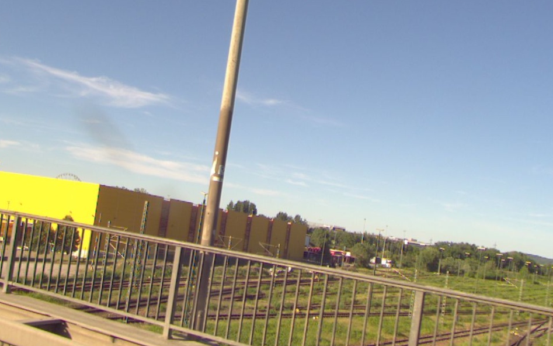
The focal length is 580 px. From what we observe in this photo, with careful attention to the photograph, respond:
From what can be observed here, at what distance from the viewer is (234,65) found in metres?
6.34

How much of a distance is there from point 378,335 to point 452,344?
31.1 feet

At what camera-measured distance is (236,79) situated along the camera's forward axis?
6345 mm

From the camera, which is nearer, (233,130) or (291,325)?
(233,130)

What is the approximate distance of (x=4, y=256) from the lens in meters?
7.04

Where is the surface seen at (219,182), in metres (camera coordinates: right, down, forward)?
(-0.62, 0.10, 6.22)

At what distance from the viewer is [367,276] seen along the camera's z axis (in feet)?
16.6

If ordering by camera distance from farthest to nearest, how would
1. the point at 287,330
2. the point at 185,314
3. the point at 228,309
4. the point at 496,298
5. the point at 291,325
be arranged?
the point at 228,309 > the point at 291,325 > the point at 287,330 > the point at 185,314 > the point at 496,298

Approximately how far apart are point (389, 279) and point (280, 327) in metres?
55.4

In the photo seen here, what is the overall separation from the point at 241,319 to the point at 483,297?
197ft

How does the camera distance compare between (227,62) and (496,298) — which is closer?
(496,298)

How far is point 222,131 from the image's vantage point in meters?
6.26

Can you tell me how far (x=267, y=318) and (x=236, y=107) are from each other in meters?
61.4

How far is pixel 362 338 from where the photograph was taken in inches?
2516

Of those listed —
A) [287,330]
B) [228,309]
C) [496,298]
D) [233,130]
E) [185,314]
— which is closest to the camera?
[496,298]

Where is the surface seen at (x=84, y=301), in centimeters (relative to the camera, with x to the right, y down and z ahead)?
(-1991, 1280, 5788)

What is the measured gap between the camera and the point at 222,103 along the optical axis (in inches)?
244

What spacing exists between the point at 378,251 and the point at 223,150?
75743mm

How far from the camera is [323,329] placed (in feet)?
207

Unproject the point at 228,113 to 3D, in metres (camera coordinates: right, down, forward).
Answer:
(-0.53, -0.62, 6.27)

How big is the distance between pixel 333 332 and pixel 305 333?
206 inches

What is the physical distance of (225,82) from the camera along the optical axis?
6022mm

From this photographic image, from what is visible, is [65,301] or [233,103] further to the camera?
[65,301]
